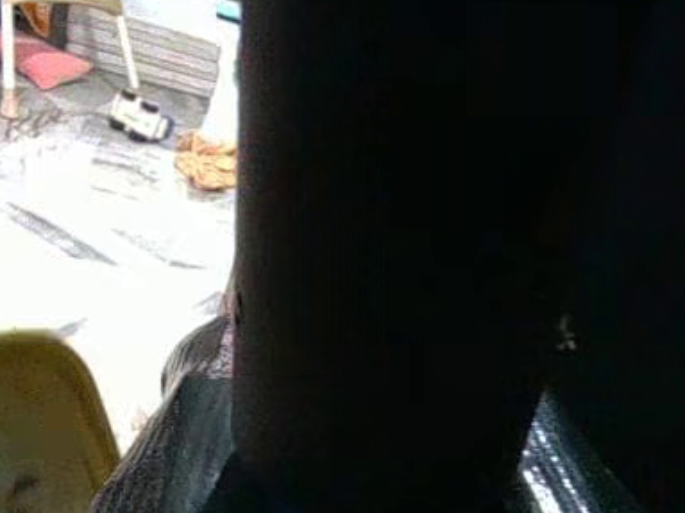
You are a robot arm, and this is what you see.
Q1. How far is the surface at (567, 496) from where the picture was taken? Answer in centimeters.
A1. 6.1

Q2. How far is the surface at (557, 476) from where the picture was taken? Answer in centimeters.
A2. 6.3

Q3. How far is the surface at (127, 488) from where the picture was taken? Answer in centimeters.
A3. 6.0

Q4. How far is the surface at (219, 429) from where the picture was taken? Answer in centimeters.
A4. 6.3

